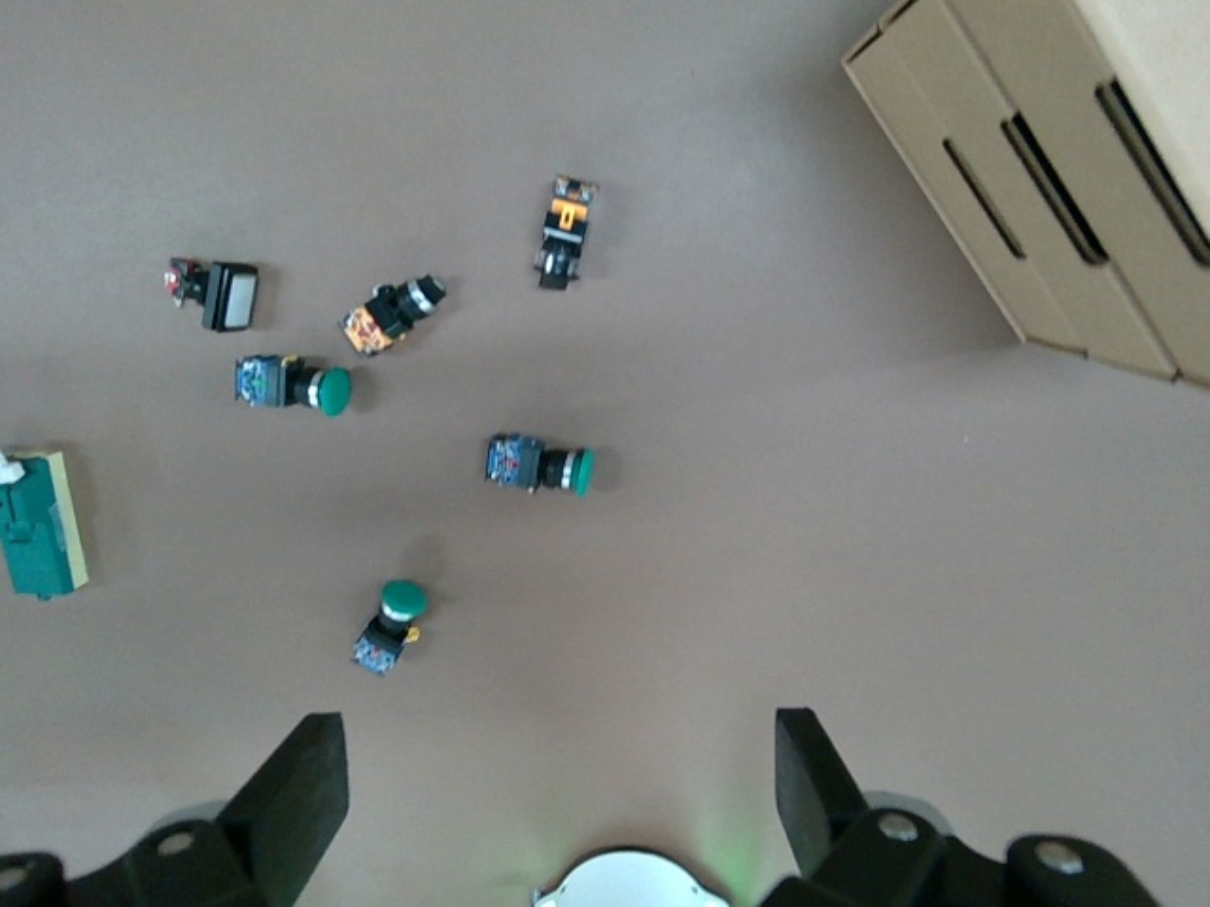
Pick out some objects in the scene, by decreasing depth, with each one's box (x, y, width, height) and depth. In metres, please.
small toy figure: [354, 580, 73, 96]; 0.608 m
small toy figure: [0, 452, 89, 149]; 0.591 m
small toy figure: [484, 435, 112, 62]; 0.553 m
small toy figure: [234, 355, 118, 63]; 0.546 m
small toy figure: [340, 276, 106, 81]; 0.532 m
small toy figure: [164, 257, 95, 76]; 0.528 m
small toy figure: [535, 176, 64, 113]; 0.498 m
beige drawer cabinet: [845, 0, 365, 387]; 0.326 m

